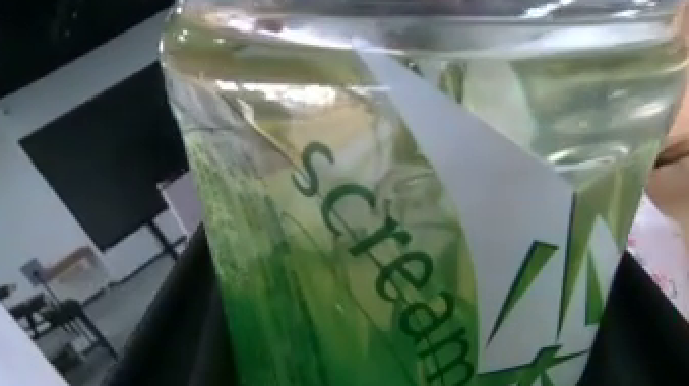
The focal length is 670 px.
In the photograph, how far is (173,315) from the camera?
0.309ft

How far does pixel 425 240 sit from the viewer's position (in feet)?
0.24

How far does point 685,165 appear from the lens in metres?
0.67

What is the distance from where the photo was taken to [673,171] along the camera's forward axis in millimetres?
674

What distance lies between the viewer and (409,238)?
7.5cm

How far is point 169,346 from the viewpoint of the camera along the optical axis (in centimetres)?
9.0
